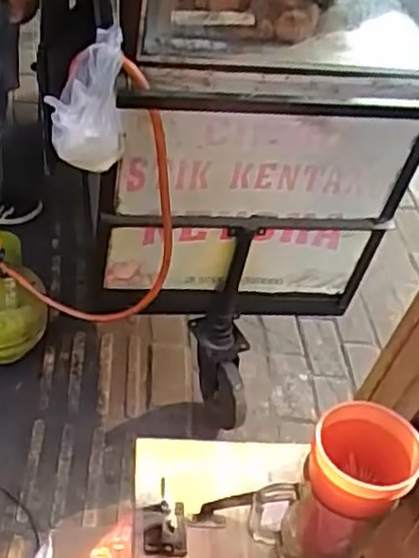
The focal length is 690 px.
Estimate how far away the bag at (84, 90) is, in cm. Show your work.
Edge pixels: (98, 29), (97, 173)
Physical span ≈ 24.2 cm
Apparent span = sqrt((98 - 97)^2 + (173 - 29)^2) = 144 px
Depth = focal length * physical span / apparent span = 690 * 24.2 / 144 = 116.0 cm
